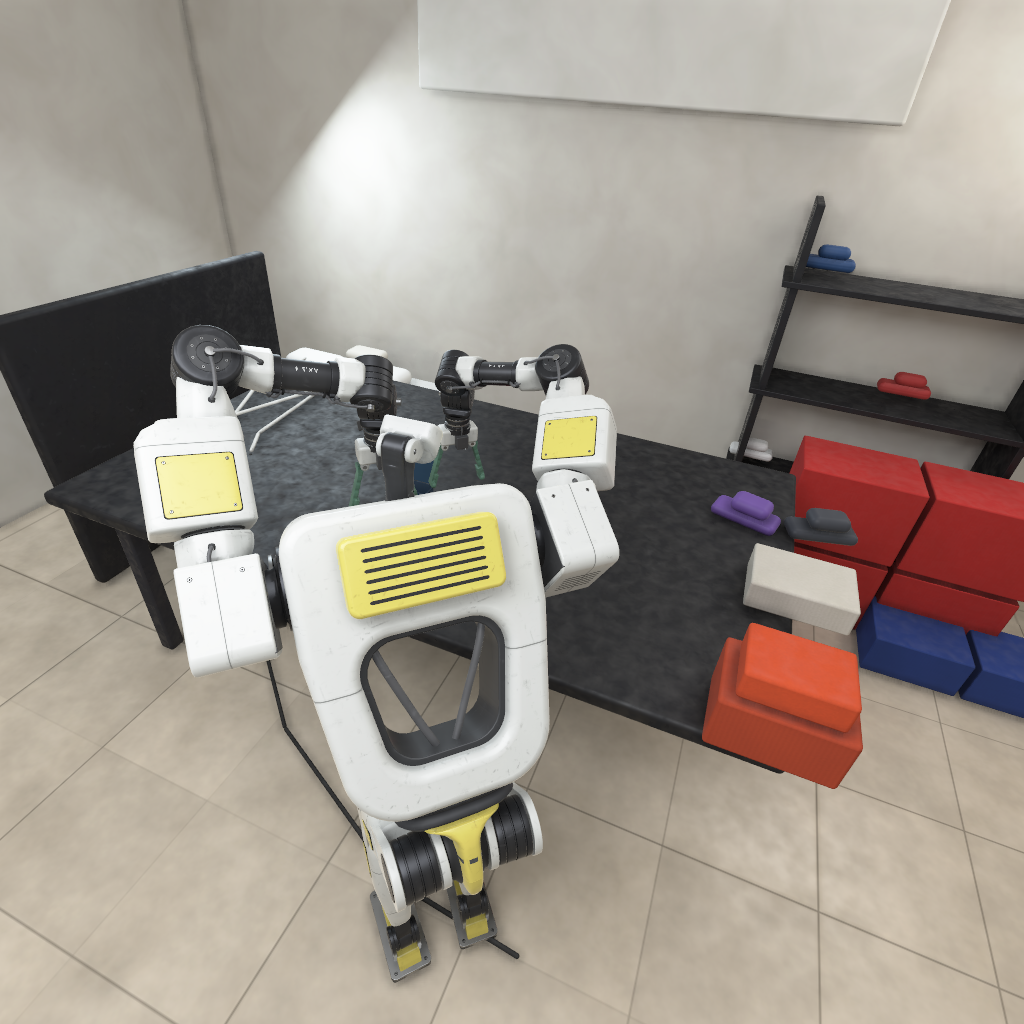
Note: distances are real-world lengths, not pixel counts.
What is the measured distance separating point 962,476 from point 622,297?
165.2cm

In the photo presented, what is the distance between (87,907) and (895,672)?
285.9cm

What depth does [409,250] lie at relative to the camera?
3234mm

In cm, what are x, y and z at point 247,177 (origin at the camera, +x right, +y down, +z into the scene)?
(-150.1, -189.8, 337.9)

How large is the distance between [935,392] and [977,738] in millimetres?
1441

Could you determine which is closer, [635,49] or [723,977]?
[723,977]

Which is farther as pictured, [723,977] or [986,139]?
[986,139]

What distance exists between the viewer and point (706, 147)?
8.168 ft

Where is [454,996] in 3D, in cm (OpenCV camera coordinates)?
(-14.5, 122.2, 150.1)

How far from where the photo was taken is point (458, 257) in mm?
3149

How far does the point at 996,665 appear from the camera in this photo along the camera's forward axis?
2294mm

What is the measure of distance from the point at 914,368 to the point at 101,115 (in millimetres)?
3906

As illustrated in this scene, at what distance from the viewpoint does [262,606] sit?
848mm

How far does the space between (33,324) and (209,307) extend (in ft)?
2.510

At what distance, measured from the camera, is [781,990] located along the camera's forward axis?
5.097ft

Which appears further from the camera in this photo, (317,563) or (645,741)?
(645,741)

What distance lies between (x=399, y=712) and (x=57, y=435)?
5.420ft

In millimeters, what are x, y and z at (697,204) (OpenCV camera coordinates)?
(813, -1347, 2609)

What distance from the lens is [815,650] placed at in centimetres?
125.2

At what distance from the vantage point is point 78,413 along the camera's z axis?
2.290 metres

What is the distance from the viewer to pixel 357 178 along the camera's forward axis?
3135 millimetres

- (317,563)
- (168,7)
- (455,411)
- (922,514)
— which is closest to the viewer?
(317,563)

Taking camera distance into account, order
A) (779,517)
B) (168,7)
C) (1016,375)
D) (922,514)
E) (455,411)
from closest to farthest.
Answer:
(455,411), (779,517), (922,514), (1016,375), (168,7)
